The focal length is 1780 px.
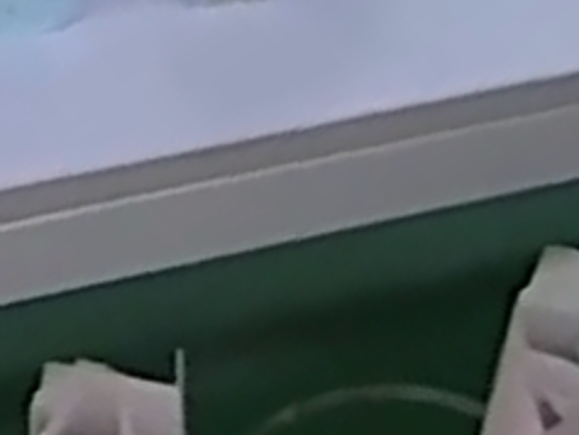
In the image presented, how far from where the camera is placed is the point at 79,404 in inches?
29.13

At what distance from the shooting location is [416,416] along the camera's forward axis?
927 mm

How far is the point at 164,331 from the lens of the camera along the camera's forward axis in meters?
0.925

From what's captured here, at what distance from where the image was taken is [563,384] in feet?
2.531

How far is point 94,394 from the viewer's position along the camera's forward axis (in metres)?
0.737

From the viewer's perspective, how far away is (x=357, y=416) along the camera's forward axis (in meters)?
0.936
